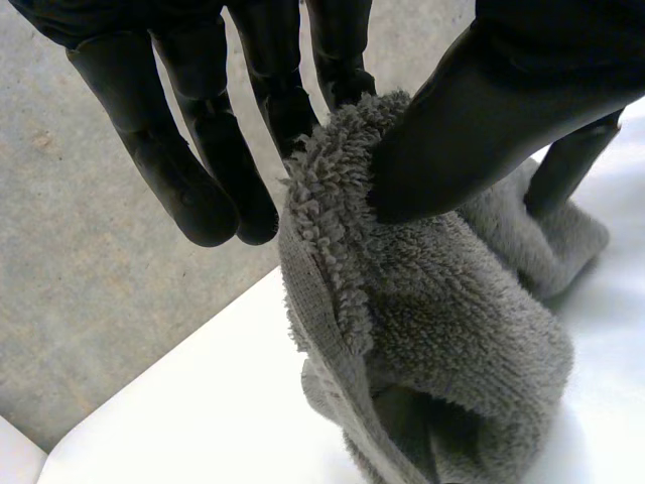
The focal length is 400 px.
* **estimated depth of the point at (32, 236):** 0.633 m
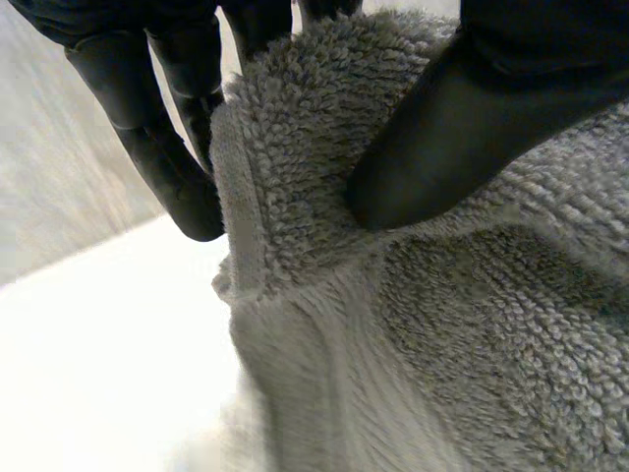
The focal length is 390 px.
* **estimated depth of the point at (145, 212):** 0.591 m
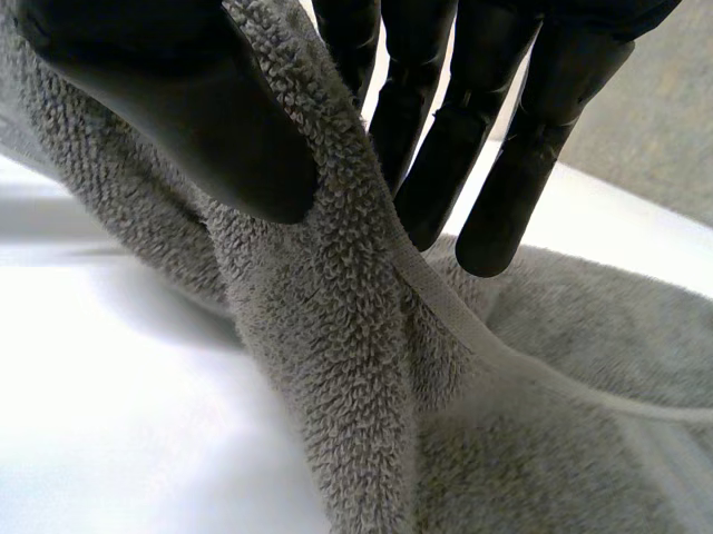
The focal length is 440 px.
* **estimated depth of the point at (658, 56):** 0.584 m
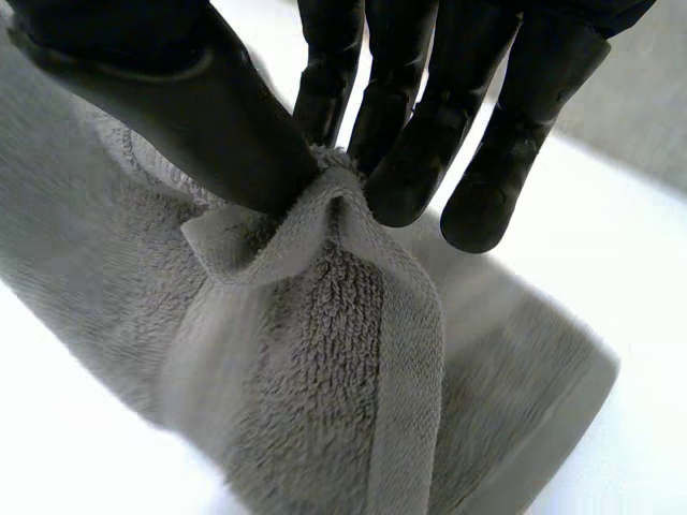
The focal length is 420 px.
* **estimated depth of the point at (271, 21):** 0.613 m
